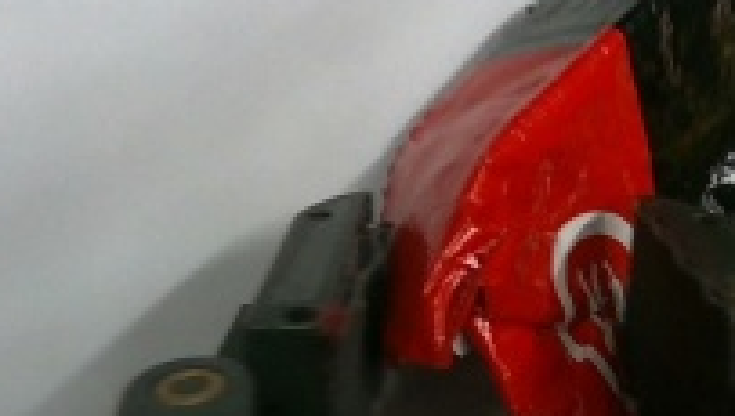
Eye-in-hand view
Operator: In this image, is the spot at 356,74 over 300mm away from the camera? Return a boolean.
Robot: false
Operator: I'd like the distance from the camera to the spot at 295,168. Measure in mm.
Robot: That's 120mm.
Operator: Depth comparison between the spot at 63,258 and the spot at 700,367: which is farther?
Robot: The spot at 63,258 is the more distant one.
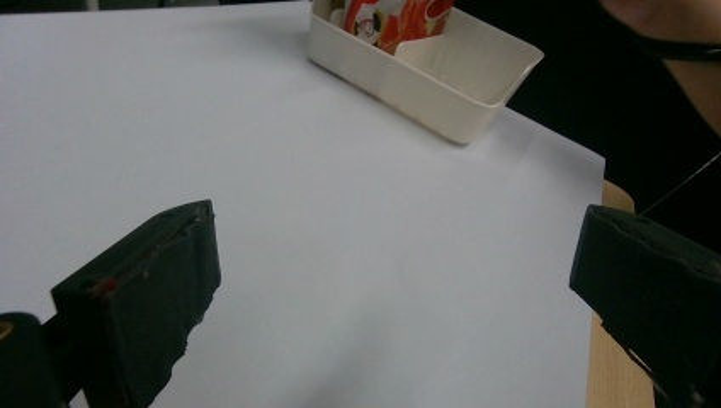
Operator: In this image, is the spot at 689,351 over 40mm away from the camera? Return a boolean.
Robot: true
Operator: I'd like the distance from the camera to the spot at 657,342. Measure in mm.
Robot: That's 66mm.
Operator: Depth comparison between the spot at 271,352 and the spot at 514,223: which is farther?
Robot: The spot at 514,223 is the more distant one.
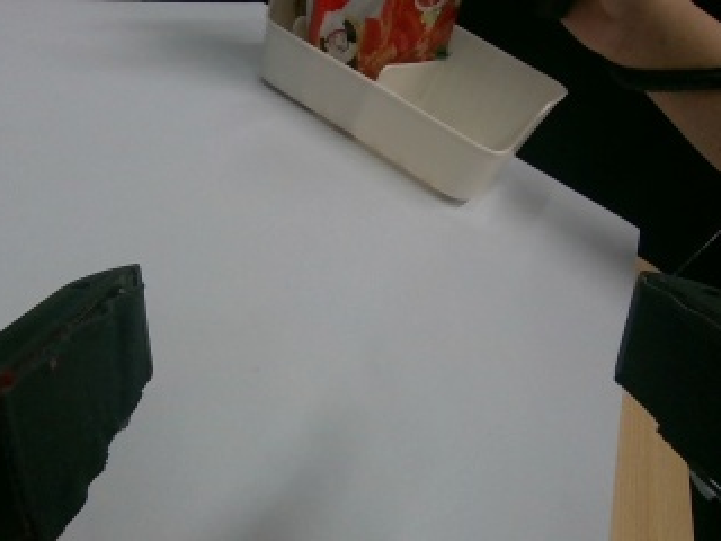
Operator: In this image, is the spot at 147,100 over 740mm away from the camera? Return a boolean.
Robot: false
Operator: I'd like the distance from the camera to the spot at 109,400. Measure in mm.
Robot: That's 75mm.
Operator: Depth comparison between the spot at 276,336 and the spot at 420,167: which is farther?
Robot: The spot at 420,167 is the more distant one.
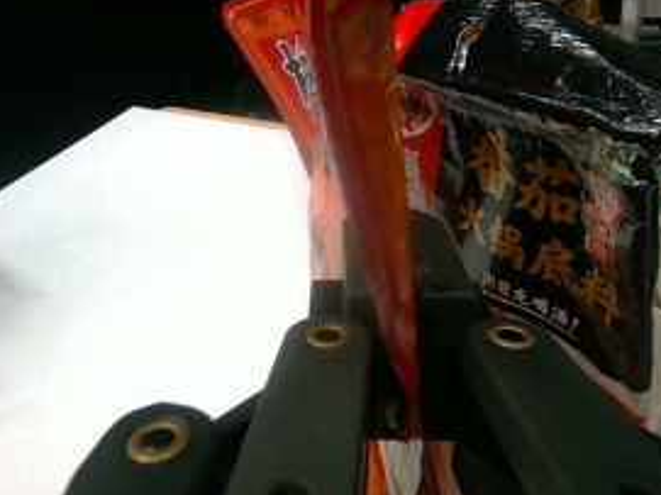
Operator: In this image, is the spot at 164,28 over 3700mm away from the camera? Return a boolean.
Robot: false
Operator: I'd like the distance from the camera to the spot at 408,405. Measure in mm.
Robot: That's 79mm.
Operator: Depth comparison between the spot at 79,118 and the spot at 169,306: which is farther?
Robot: The spot at 79,118 is the more distant one.
